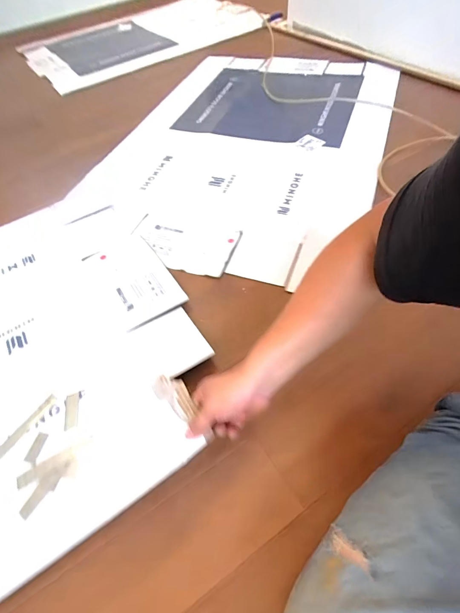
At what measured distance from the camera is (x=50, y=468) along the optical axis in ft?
1.65

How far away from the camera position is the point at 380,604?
0.30m

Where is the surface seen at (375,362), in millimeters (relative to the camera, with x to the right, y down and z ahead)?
(254, 99, 582)

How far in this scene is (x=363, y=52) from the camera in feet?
4.70

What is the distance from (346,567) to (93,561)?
34.4 cm

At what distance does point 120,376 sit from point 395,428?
1.513 ft

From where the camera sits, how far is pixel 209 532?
47.2 centimetres

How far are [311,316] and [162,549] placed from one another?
1.265 ft

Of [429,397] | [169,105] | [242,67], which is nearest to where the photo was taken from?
[429,397]

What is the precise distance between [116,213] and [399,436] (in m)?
0.82

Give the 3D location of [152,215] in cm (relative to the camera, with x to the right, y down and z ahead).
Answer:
(-20.4, -24.0, 87.8)

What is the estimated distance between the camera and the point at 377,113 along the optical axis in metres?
1.05

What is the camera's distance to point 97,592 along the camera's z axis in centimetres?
44.1

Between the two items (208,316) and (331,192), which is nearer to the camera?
(208,316)

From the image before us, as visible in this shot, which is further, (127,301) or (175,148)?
(175,148)

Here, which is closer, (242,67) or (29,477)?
(29,477)

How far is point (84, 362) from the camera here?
61.4cm

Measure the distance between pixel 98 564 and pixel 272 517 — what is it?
0.25 metres

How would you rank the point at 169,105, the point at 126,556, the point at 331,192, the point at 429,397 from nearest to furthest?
the point at 126,556 → the point at 429,397 → the point at 331,192 → the point at 169,105

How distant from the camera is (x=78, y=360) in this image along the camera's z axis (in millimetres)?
620

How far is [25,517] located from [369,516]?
460 mm

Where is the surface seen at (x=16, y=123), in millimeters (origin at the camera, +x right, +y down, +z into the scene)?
(-819, -703, 1277)

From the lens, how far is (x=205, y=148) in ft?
3.53
